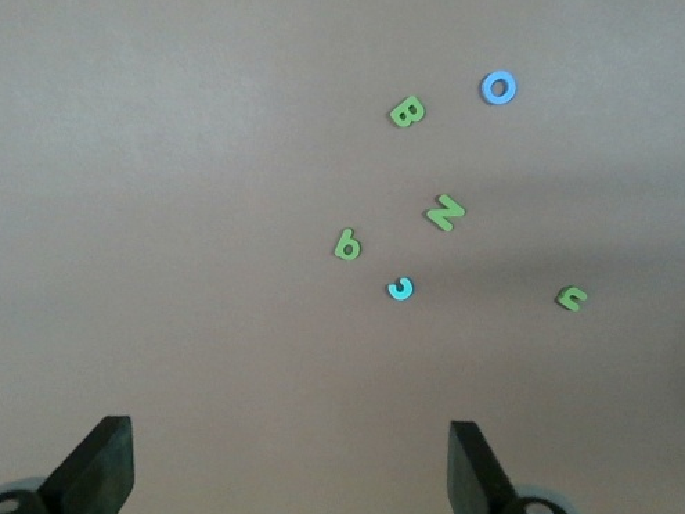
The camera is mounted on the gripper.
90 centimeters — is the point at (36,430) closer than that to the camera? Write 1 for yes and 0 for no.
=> 1
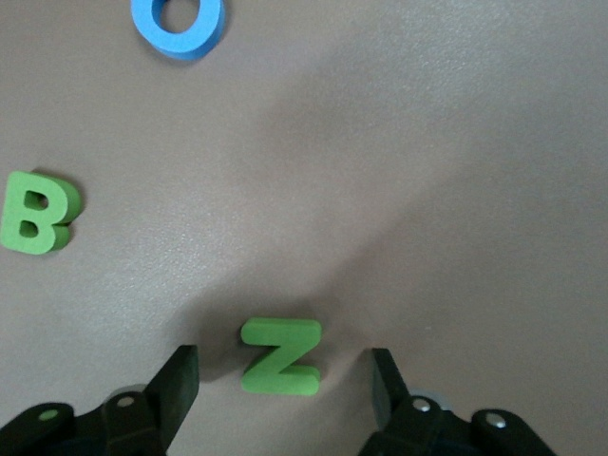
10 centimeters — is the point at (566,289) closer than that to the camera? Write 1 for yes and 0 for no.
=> 0
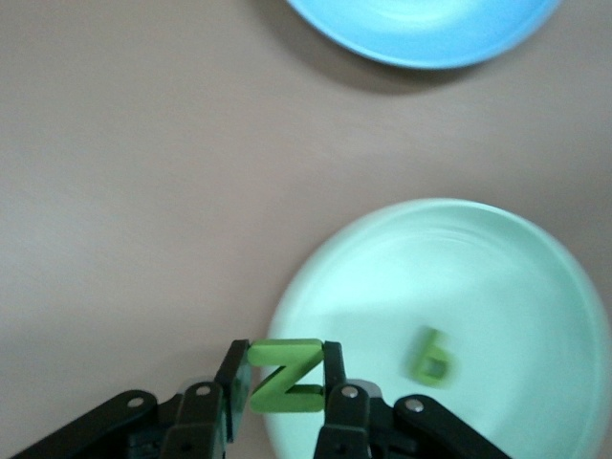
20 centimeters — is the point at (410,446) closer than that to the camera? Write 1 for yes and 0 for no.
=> 1
